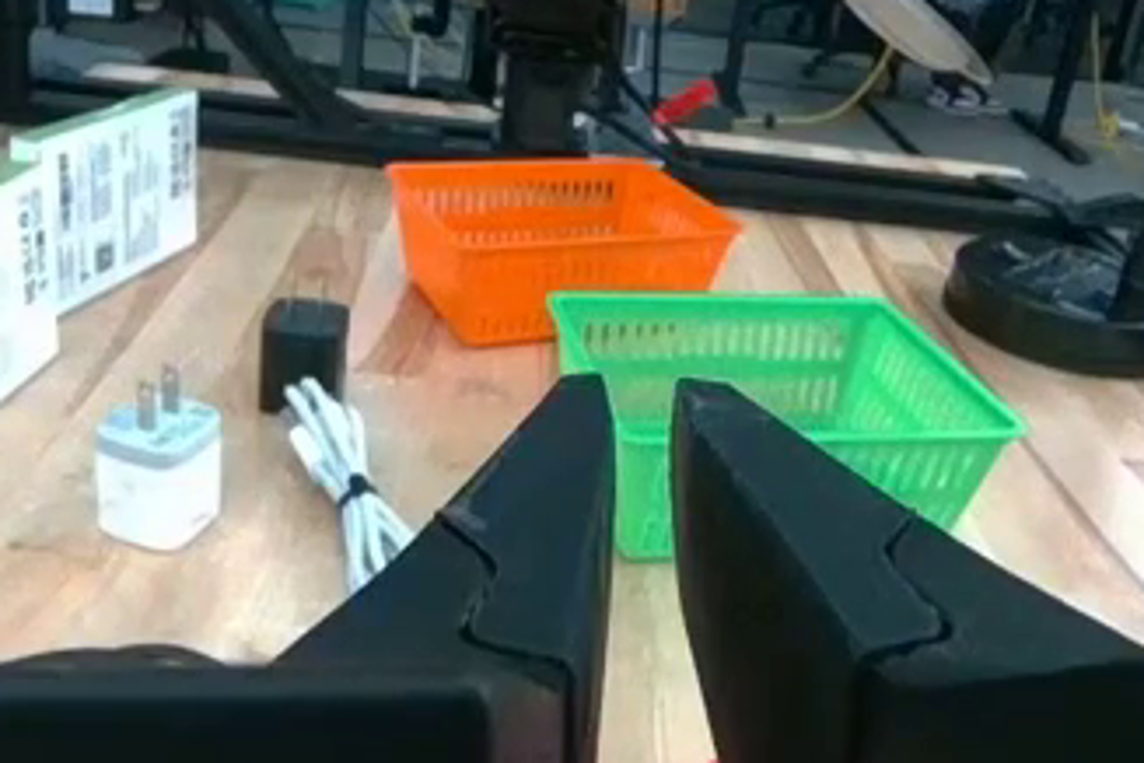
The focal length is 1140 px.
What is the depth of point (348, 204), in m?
0.695
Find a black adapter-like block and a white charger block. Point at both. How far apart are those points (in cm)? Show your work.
Black adapter-like block: at (306, 323), depth ≈ 45.6 cm
White charger block: at (159, 477), depth ≈ 36.2 cm
Offset across the image ≈ 5.0 cm
Depth offset = 45.6 − 36.2 = 9.4 cm
Distance = √(offset across the image² + depth offset²) = √(5.0² + 9.4²) = 10.6 cm
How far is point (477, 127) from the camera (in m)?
0.814
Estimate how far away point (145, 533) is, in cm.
37.1
